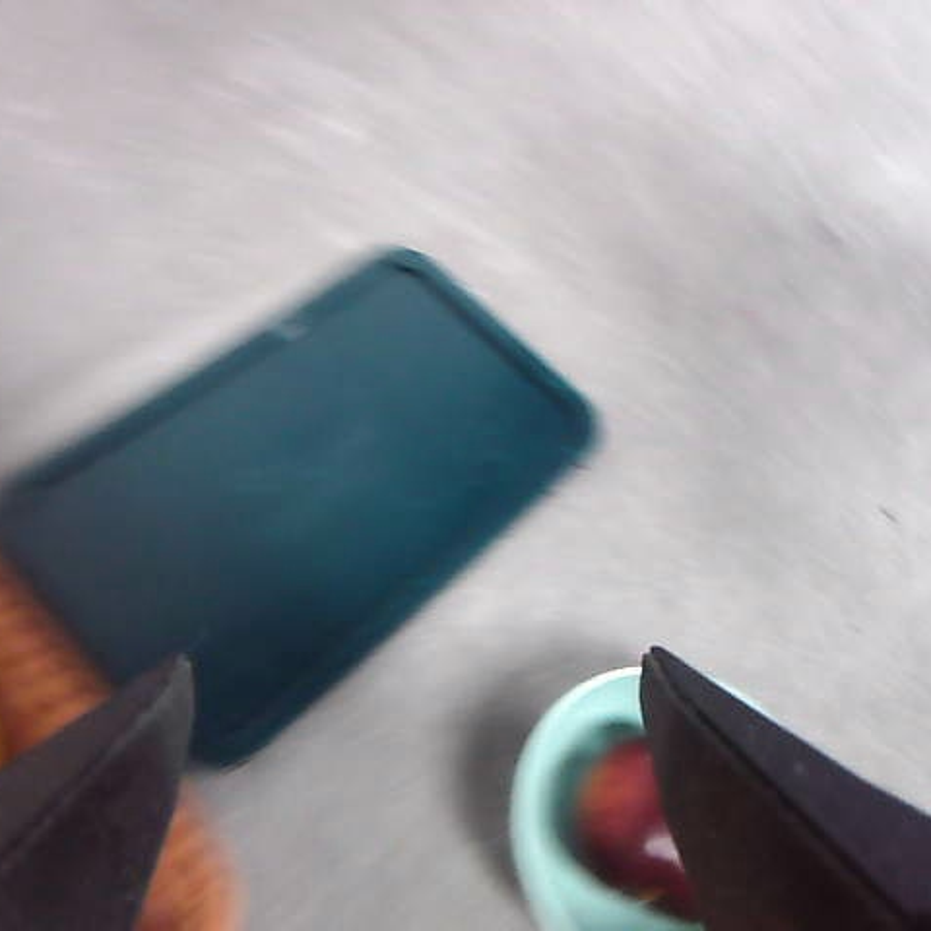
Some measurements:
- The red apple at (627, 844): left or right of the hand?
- Right.
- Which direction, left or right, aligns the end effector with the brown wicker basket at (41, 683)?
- Left.
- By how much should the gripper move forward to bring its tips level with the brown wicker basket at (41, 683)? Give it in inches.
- Around 6.0 in.
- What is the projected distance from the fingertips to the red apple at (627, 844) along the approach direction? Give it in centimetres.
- Around 15.3 cm.
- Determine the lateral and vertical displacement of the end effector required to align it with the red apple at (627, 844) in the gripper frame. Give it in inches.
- Right 3.0 in; down 6.9 in.
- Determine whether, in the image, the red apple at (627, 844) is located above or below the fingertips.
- Below.
